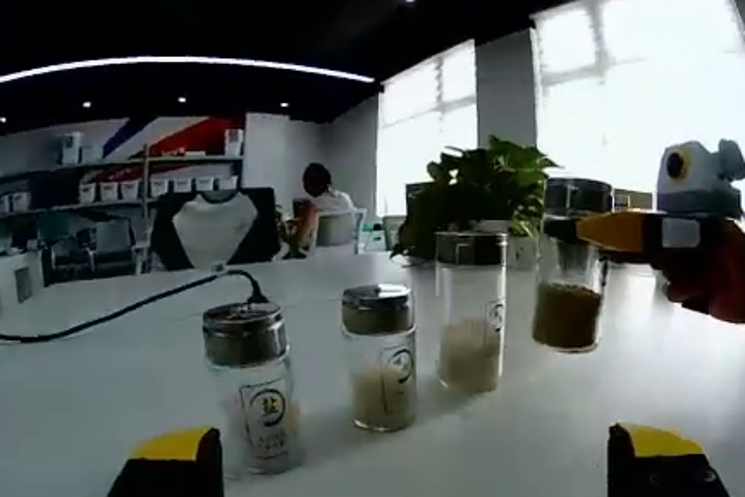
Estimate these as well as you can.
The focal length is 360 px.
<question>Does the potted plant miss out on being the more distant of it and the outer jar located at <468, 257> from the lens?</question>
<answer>no</answer>
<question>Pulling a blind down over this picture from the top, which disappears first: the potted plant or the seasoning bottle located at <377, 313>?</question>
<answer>the potted plant</answer>
